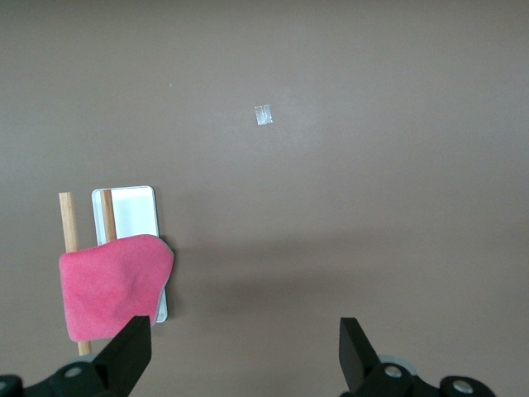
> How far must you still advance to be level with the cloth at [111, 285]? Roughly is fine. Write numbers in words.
Twenty-seven centimetres
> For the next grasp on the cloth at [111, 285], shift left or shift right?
Left
